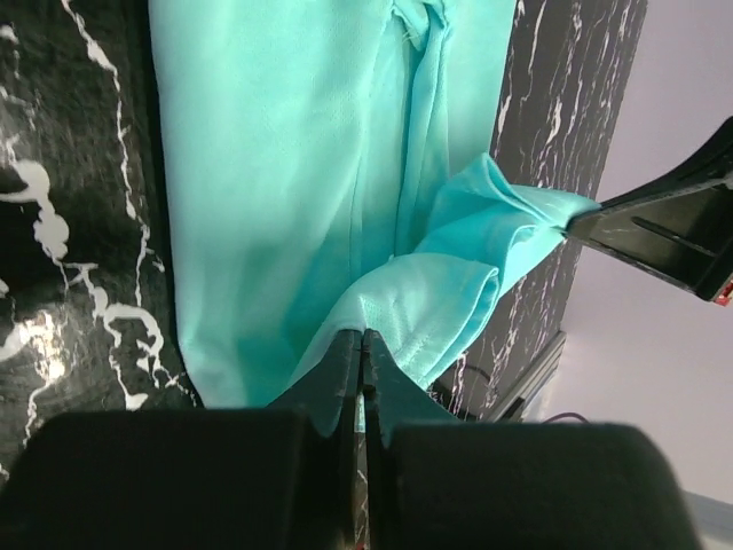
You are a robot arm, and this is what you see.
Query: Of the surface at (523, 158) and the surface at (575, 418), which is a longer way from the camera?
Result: the surface at (575, 418)
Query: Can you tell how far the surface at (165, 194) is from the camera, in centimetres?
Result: about 15.0 centimetres
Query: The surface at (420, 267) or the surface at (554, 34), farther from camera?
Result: the surface at (554, 34)
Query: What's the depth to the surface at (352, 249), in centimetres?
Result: about 21.9 centimetres
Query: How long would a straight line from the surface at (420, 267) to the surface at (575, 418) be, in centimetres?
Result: about 82.4 centimetres
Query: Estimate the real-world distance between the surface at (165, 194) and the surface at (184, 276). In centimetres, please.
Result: about 3.0 centimetres
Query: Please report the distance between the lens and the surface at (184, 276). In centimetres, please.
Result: about 16.0 centimetres
